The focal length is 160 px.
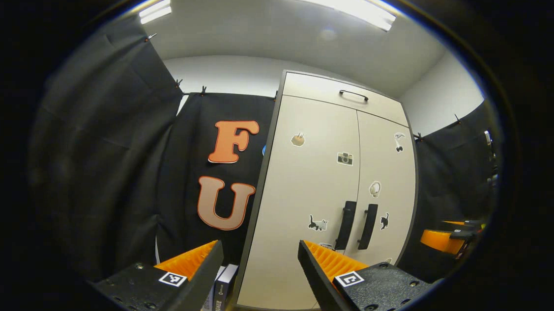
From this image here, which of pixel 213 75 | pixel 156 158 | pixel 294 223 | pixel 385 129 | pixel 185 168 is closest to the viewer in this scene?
pixel 294 223

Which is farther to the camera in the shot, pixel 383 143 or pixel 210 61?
pixel 210 61

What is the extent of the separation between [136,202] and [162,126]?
46.4 centimetres

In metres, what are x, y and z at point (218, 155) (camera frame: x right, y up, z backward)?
(-0.318, 0.002, -0.815)

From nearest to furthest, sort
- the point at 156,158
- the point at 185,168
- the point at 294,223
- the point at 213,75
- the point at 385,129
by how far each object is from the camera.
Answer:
the point at 294,223, the point at 385,129, the point at 156,158, the point at 185,168, the point at 213,75

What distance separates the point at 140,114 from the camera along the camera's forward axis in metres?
0.471

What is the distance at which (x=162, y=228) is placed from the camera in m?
0.605

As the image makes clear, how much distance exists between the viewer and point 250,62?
4.820ft

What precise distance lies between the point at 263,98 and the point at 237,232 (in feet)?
3.059

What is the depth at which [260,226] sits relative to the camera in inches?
13.54

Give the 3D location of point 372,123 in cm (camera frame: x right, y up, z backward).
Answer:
(31.3, 12.2, -43.9)

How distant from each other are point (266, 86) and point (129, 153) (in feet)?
4.343

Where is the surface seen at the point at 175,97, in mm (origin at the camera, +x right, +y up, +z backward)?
(-598, 415, -751)

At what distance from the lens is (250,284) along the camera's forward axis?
29.5cm

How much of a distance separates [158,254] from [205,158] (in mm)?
754

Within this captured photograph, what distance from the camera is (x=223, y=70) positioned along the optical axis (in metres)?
1.427

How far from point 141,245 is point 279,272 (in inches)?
29.13

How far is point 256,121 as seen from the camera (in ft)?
2.975

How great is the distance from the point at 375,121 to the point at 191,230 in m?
1.042

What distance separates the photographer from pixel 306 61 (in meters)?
1.591

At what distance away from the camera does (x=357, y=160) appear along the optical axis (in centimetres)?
41.1

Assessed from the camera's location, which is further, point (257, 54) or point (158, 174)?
point (257, 54)

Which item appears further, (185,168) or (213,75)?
(213,75)
